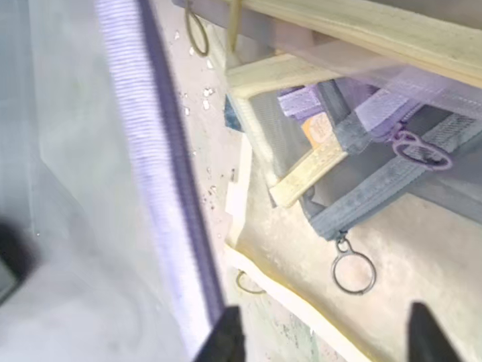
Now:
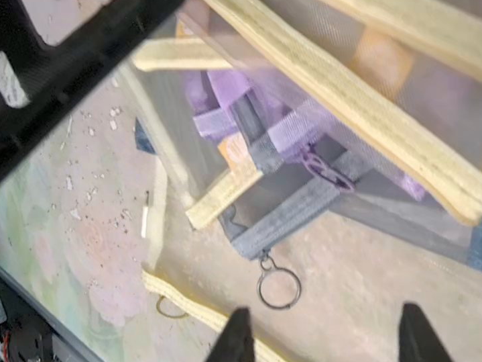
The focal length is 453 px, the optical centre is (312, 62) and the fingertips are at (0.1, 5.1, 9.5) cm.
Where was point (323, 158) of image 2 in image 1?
[415, 132]
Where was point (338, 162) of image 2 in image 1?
[431, 133]
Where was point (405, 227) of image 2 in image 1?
out of view
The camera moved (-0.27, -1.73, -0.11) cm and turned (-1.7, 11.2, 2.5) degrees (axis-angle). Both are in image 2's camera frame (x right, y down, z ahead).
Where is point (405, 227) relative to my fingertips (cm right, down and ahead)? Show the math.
Same point in image 1: out of view, so can't triangulate
Estimated depth ≈ 19.6 cm
Right of the camera ≈ 4.0 cm
Down from the camera ≈ 6.6 cm
Offset = (right, down, depth) - fingertips = (4.0, 6.6, 19.6) - (0.1, 5.1, 9.5) = (3.9, 1.5, 10.1) cm
If I closed now, would that point be between the fingertips? no
